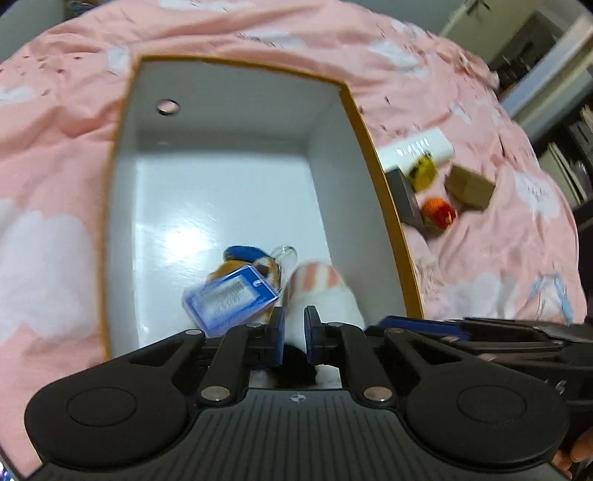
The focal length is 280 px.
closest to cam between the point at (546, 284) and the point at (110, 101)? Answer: the point at (110, 101)
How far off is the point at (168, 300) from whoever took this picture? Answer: 0.21 meters
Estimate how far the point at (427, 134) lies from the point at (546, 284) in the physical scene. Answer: 0.30 meters
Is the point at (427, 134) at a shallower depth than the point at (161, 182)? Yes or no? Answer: no
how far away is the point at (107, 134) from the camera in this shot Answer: 0.19 meters
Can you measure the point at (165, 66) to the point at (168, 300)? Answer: 0.20 meters
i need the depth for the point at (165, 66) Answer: 0.17 meters
